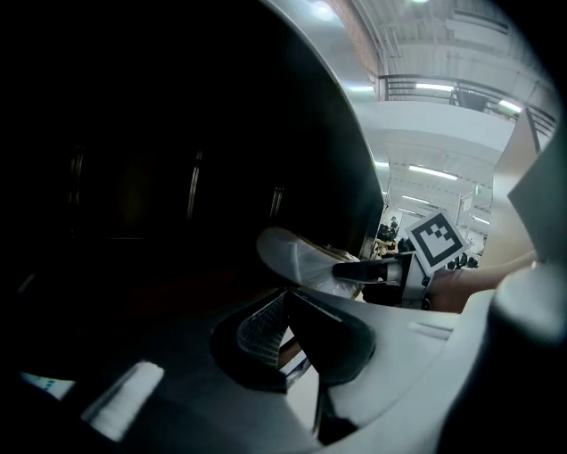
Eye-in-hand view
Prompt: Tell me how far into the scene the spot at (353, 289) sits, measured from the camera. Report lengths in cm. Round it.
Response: Its depth is about 20cm.

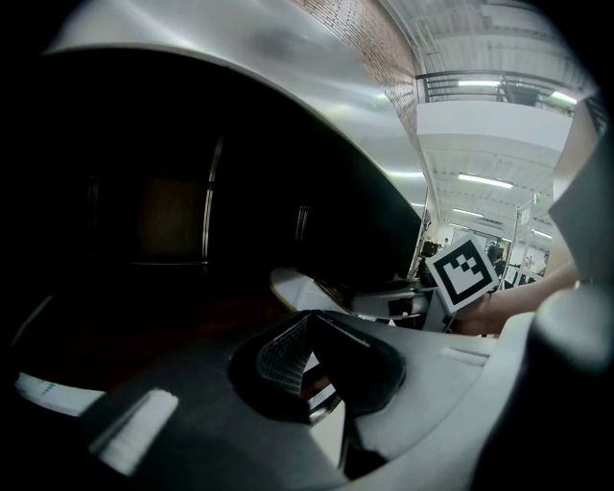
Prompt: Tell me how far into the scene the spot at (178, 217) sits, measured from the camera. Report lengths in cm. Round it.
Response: Its depth is about 32cm.

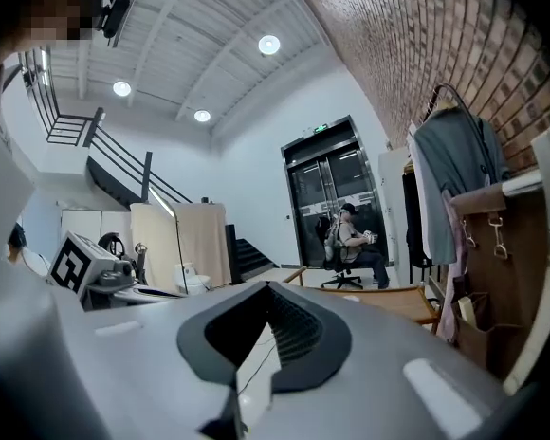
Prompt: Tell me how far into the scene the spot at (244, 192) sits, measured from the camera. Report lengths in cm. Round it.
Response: Its depth is about 443cm.

